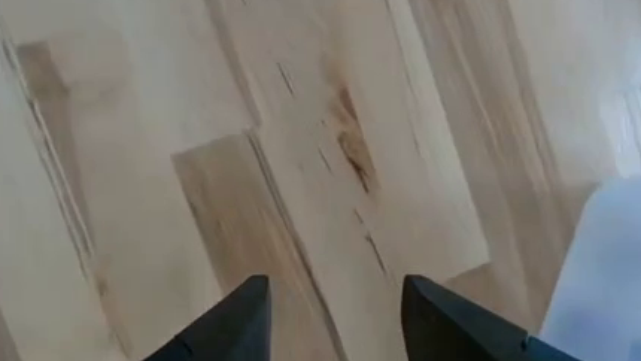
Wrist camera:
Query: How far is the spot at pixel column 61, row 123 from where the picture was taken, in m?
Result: 0.202 metres
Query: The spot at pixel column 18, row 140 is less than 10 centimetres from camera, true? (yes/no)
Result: no
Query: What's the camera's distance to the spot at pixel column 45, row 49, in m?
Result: 0.202 metres
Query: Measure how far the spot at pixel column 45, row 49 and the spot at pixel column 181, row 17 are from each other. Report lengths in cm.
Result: 5.9 centimetres
